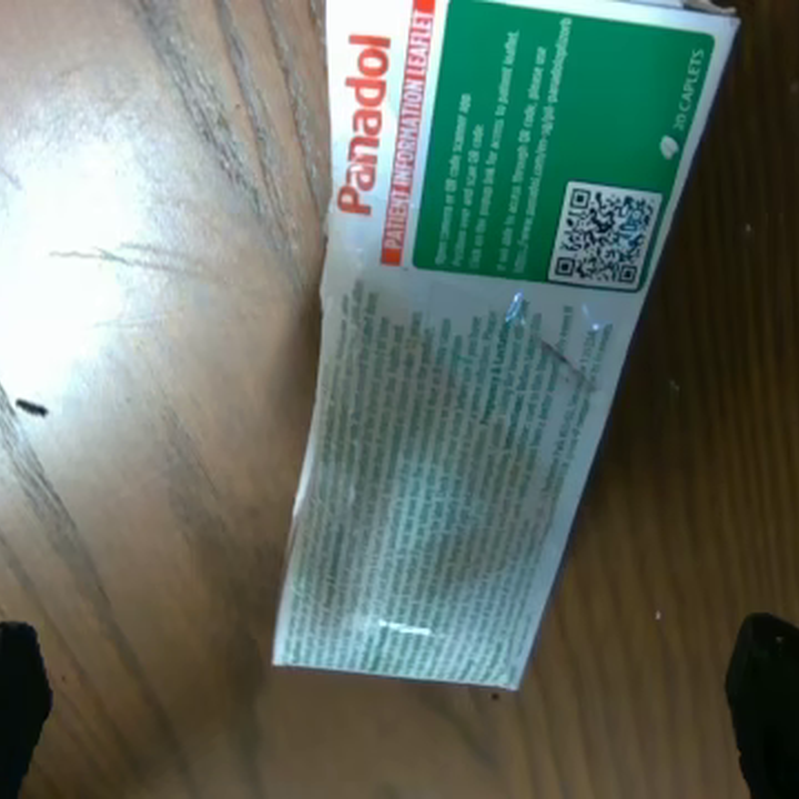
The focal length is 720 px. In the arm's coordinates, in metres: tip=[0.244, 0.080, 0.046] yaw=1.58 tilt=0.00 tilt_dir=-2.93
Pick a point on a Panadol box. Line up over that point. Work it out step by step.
Panadol box: pixel (487, 356)
Where the gripper would land: (365, 527)
Error right in the image ≈ 0.017 m
Error up in the image ≈ 0.032 m
Image right, in the arm's axes = (cos(yaw), sin(yaw)) = (cos(1.58), sin(1.58)) = (-0.009, 1.000)
Image up, in the arm's axes = (-sin(yaw), cos(yaw)) = (-1.000, -0.009)
Move = error right × image right + error up × image up = 0.017 × (-0.009, 1.000) + 0.032 × (-1.000, -0.009) = (-0.032, 0.017) m
Target = tip + move = (0.244, 0.080) + (-0.032, 0.017) = (0.212, 0.097) m
Distance to move = √((-0.032)² + 0.017²) = 0.036 m
Lined up already (within 0.02 m)? 0.036 ≥ 0.02, so no
